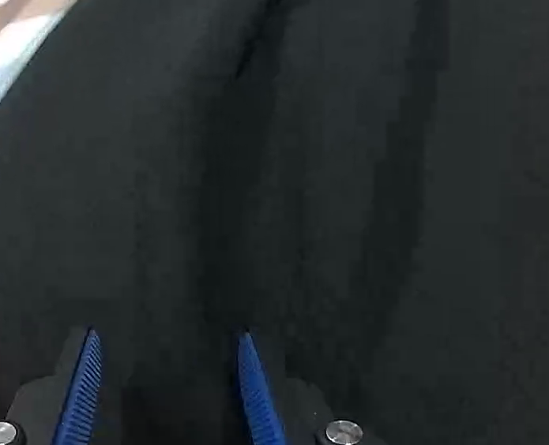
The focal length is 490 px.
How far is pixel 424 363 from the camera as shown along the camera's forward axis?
5.44 inches

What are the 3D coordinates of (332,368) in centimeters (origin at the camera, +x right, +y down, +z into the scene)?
(1.9, 4.4, 14.2)

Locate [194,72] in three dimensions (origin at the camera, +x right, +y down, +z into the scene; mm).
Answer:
(-33, -64, 201)

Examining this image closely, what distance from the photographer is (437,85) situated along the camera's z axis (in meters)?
0.19

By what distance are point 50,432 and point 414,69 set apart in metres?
0.18

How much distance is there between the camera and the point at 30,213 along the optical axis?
0.609 feet

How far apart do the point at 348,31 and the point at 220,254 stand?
119 mm

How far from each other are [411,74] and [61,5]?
36.4cm

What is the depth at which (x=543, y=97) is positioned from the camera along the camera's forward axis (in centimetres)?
17.1

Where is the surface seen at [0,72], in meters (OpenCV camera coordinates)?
(-0.229, -0.132, 0.354)

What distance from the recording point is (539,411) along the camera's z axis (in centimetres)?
11.8

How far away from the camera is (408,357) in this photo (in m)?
0.14

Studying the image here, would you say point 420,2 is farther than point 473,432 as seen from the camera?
Yes

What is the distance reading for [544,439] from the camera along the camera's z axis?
11.3 centimetres

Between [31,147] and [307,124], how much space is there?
0.13 m

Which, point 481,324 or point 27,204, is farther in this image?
point 27,204

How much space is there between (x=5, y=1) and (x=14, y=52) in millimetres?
176

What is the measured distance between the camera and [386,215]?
0.547 ft

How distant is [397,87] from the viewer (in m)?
0.19

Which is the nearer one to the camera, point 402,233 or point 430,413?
point 430,413

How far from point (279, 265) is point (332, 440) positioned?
0.09 m

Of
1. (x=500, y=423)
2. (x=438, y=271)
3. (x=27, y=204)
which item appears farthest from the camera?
(x=27, y=204)

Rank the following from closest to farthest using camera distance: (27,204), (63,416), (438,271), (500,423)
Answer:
(63,416), (500,423), (438,271), (27,204)
